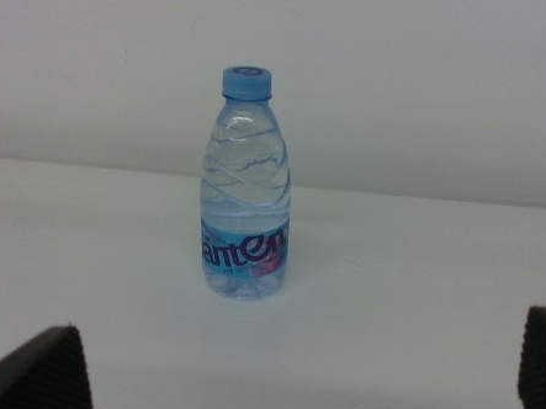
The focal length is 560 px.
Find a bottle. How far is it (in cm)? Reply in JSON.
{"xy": [244, 186], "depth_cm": 35.8}
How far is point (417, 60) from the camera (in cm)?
56.5
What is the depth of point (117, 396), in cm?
32.4
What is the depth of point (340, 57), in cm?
56.8
